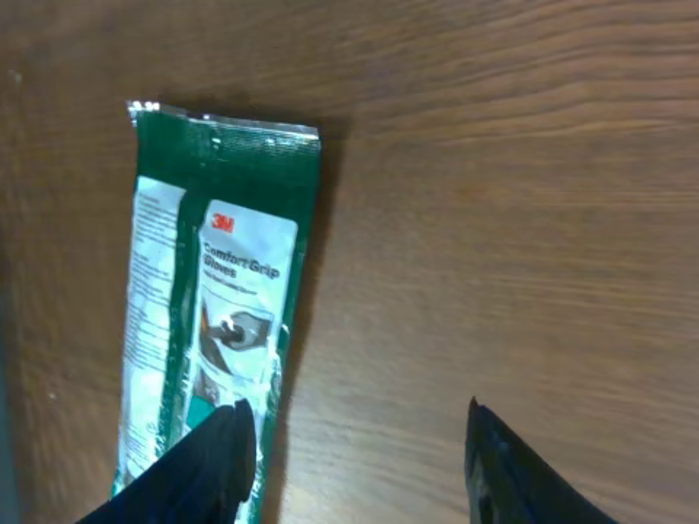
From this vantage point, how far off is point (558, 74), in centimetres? Estimated at 17.0 centimetres.
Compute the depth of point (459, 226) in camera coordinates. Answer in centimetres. About 19.5 centimetres.
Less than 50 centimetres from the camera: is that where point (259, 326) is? Yes
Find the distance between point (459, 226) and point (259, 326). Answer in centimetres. The distance is about 11.3 centimetres.
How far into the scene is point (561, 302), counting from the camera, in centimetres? Point (561, 302) sits about 17.6 centimetres away.
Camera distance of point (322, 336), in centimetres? About 23.9 centimetres.
